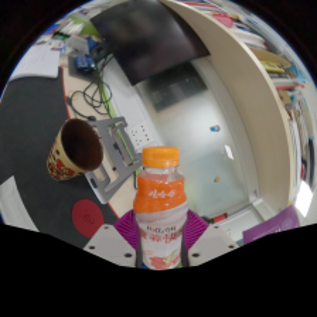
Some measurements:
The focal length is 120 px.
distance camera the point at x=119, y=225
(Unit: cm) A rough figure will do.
9
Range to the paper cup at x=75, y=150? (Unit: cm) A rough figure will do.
21
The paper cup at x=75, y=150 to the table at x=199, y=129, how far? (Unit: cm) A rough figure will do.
41
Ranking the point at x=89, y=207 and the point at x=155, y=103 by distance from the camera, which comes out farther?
point at x=155, y=103
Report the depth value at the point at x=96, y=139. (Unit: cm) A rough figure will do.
20
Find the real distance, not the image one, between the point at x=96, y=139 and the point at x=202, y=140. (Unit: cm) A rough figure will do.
38
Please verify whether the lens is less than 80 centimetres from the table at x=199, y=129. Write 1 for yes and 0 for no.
1
